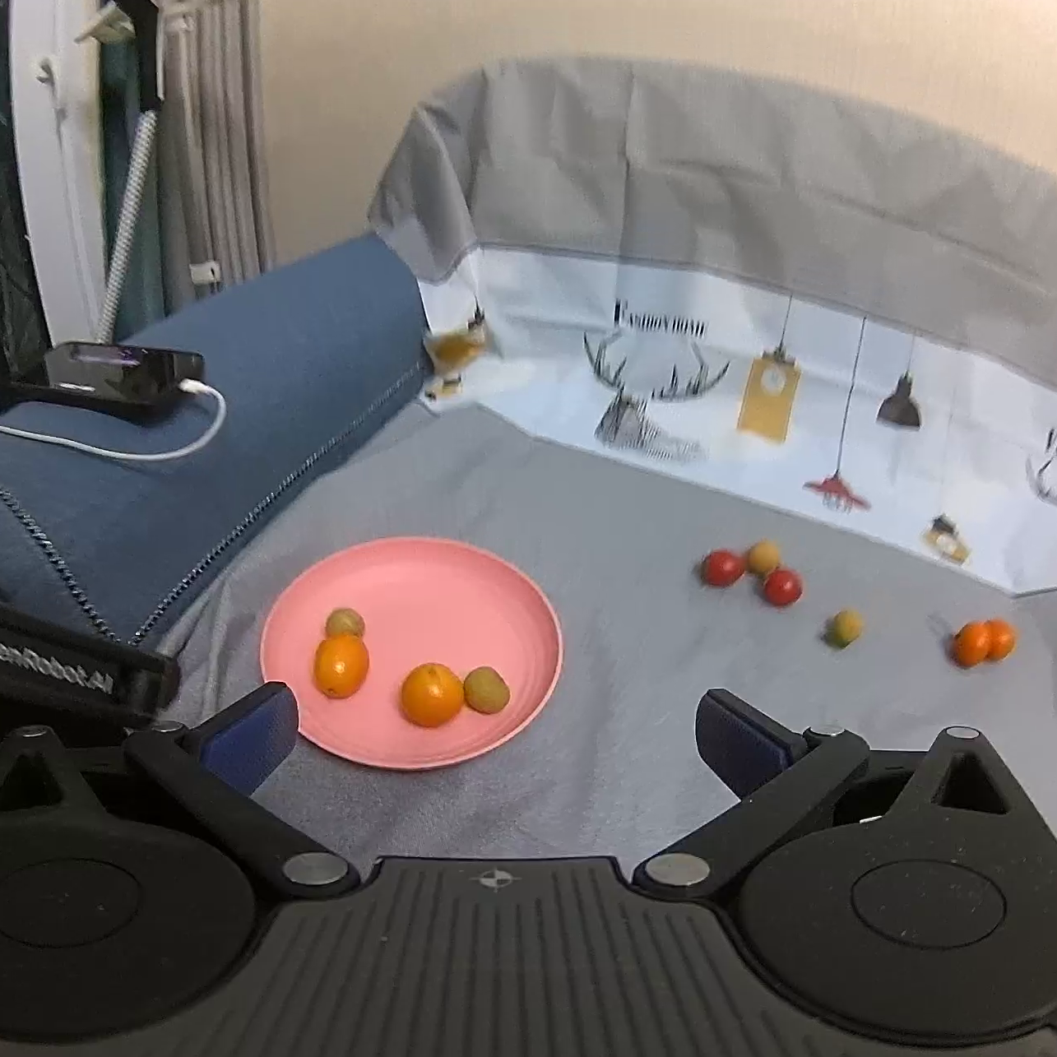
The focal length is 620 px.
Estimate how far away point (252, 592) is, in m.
0.416
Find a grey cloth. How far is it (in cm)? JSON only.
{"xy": [880, 212], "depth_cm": 54.1}
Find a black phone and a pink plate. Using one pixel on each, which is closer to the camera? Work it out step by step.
Black phone: pixel (113, 379), depth ≈ 36.8 cm
Pink plate: pixel (432, 602), depth ≈ 44.6 cm
Compare the depths: 36.8 < 44.6
Answer: black phone
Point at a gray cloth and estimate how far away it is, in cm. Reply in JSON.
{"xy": [606, 772], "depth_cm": 35.1}
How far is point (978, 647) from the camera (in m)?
0.397
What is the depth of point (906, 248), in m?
0.547
